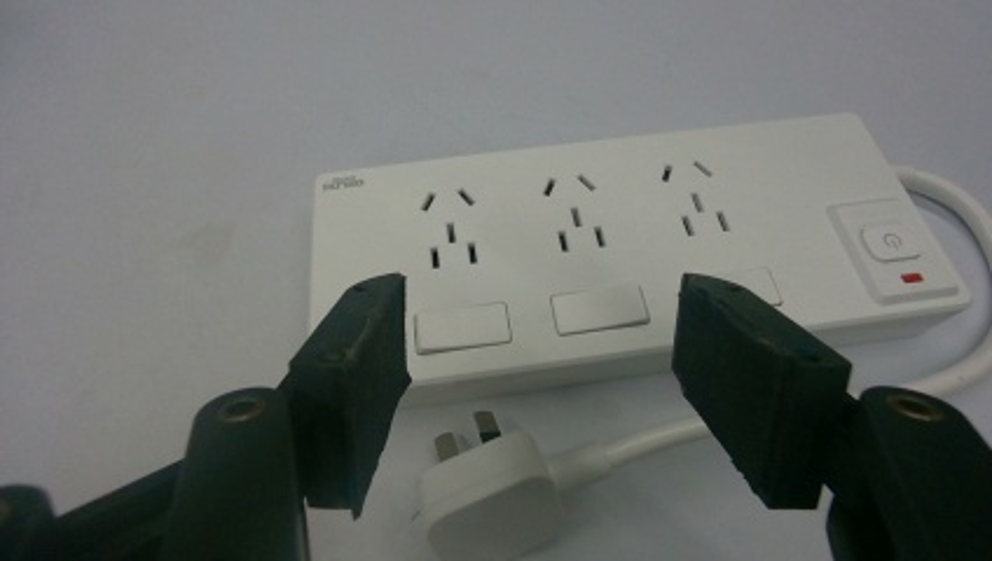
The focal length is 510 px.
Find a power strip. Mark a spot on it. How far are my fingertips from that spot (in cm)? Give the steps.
Where the fingertips would meet: pixel (535, 309), depth: about 11.2 cm
Power strip: pixel (653, 220), depth: about 17.7 cm
Ahead = object depth - fingertip depth = 17.7 - 11.2 = 6.5 cm
Right of the fingertips: about 4.6 cm
Down from the fingertips: about -2.7 cm
Total distance = sqrt(ahead^2 + right^2 + down^2) = sqrt(6.5^2 + 4.6^2 + (-2.7)^2) = 8.4 cm
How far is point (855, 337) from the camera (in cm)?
17.0
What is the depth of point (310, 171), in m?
0.221
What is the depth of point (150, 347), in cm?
18.5
